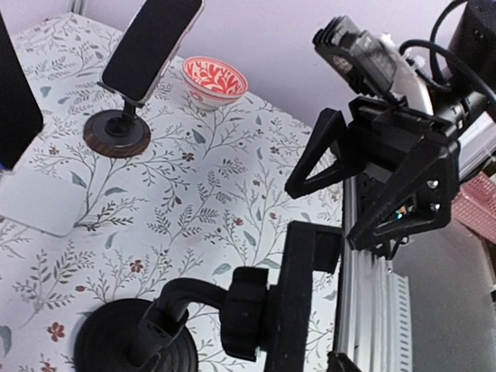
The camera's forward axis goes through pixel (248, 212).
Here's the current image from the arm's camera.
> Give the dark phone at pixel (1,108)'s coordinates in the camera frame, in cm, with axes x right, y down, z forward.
(-19.0, -8.0, 17.5)
